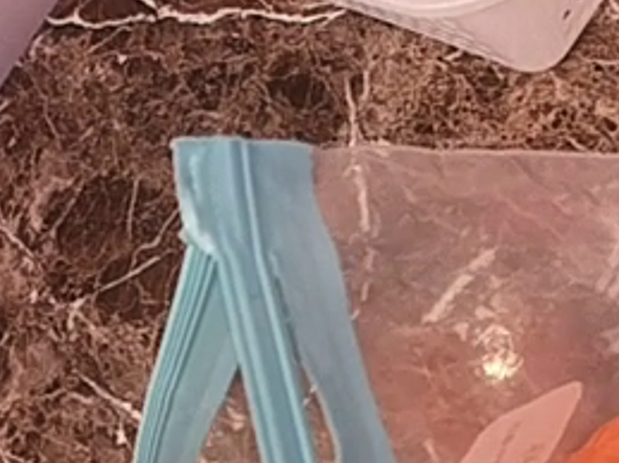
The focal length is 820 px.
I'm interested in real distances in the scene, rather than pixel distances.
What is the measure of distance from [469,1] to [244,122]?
0.203 meters

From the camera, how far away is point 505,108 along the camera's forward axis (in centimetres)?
34.7

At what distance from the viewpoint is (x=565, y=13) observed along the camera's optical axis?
0.306 meters

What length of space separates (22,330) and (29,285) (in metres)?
0.029

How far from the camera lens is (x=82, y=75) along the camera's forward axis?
21.00 inches

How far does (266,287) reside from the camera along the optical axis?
0.095 meters

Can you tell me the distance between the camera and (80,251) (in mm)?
460

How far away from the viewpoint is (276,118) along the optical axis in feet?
1.371

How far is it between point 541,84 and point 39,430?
0.311 m

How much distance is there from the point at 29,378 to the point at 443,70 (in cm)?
27.9

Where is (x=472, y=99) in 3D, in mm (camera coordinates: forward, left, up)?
(358, -72, 60)

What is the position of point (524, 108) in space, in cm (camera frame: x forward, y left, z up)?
(34.2, -9.1, 5.4)

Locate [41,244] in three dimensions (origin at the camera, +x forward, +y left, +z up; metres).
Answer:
(0.484, 0.163, -0.005)

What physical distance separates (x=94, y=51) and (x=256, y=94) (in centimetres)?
16.6

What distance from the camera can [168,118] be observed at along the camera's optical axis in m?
0.464

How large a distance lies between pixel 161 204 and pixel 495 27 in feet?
0.719

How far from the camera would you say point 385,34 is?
40.1 centimetres

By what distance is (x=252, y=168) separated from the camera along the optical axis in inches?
3.66
